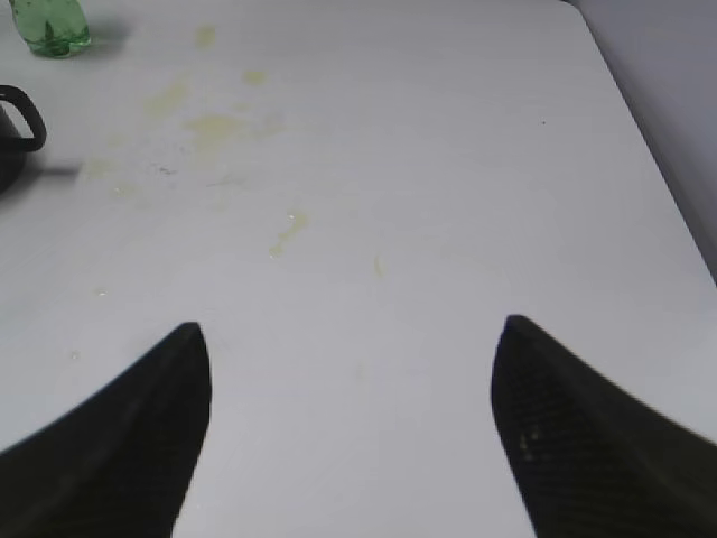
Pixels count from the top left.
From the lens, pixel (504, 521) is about 28.9 centimeters away.
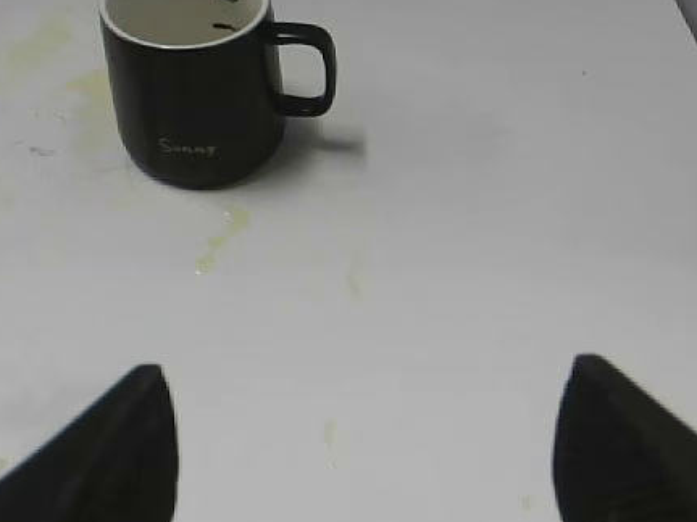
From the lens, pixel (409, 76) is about 48.4 centimeters away.
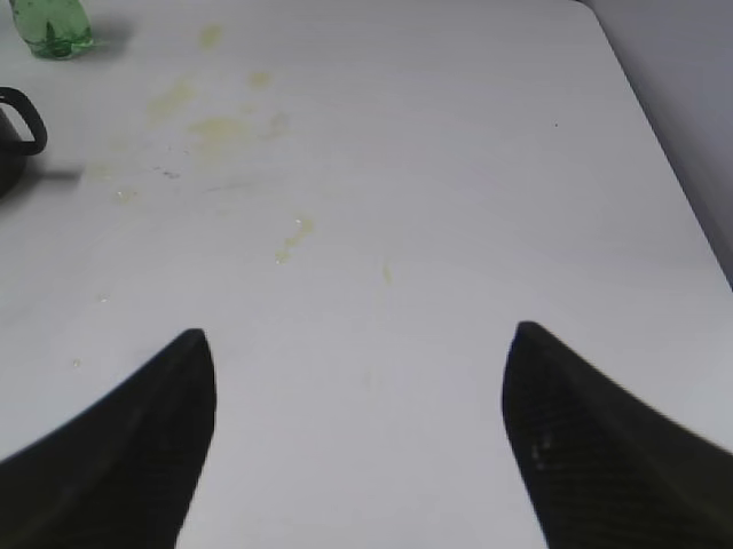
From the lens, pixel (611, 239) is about 41.0 centimeters away.
